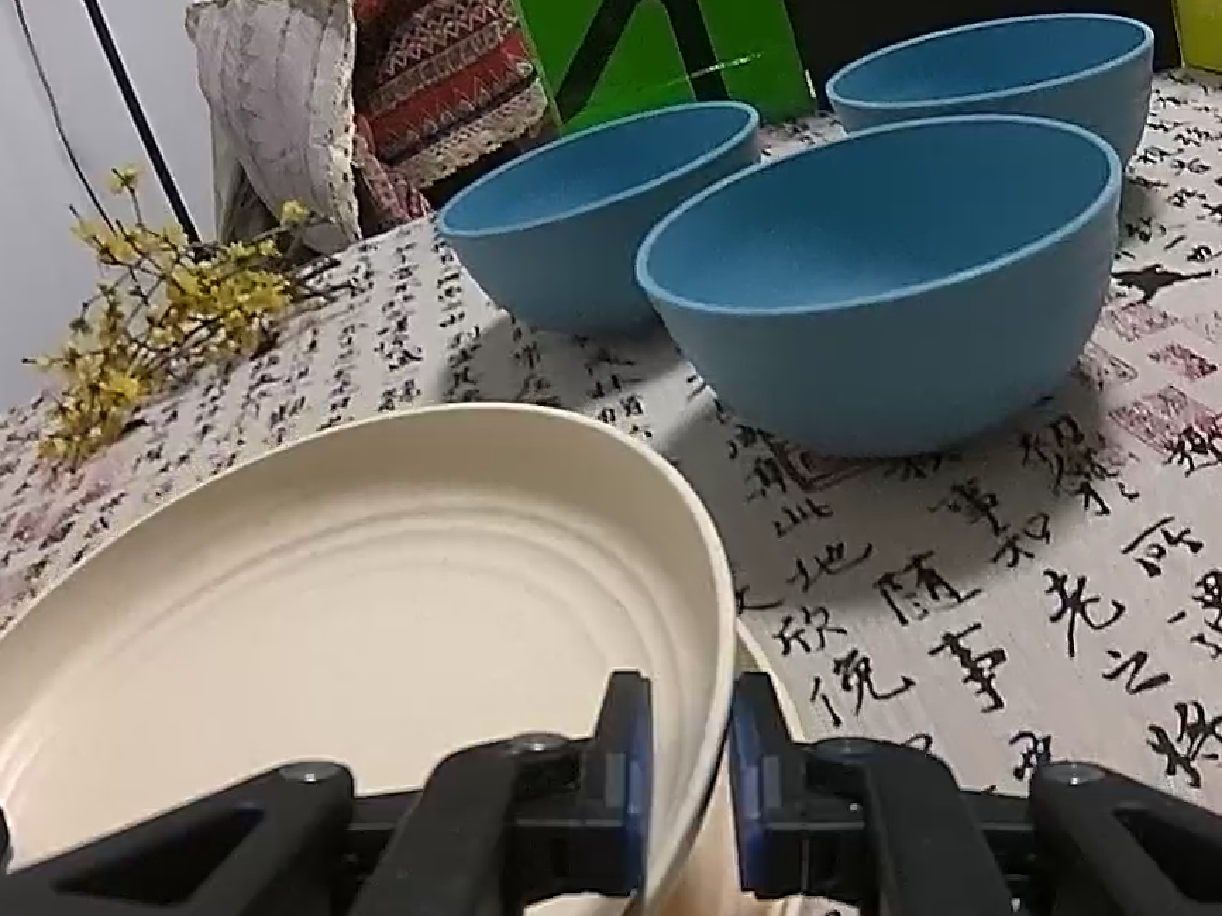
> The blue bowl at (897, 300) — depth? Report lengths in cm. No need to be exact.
roughly 25 centimetres
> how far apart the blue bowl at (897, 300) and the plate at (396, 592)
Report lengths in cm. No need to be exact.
roughly 13 centimetres
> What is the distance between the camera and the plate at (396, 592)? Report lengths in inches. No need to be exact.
roughly 8 inches
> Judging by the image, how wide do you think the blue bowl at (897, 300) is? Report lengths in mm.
roughly 124 millimetres
